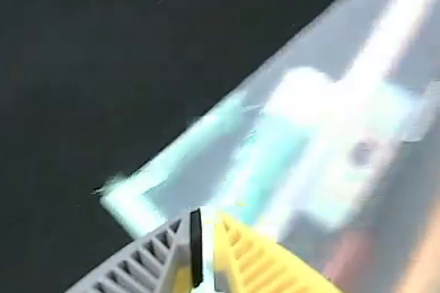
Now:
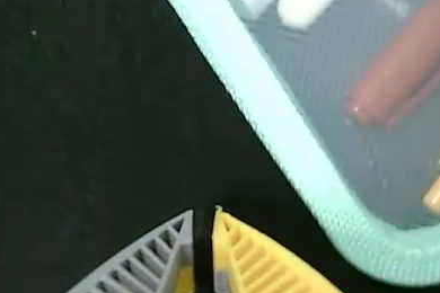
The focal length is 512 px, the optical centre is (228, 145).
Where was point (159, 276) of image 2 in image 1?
on the gripper
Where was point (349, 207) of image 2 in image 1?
out of view
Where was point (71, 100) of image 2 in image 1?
out of view
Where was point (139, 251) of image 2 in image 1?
on the gripper
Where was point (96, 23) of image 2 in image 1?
hidden
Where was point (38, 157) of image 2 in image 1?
out of view
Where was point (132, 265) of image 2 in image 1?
on the gripper
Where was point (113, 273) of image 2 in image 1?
on the gripper
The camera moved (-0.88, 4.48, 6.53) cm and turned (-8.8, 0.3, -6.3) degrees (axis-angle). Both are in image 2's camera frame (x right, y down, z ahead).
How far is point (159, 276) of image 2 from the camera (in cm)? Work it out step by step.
In image 1: it moves with the camera, so can't triangulate
Estimated depth ≈ 10.6 cm
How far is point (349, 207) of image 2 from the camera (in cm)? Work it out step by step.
In image 1: out of view, so can't triangulate
Estimated depth ≈ 12.7 cm
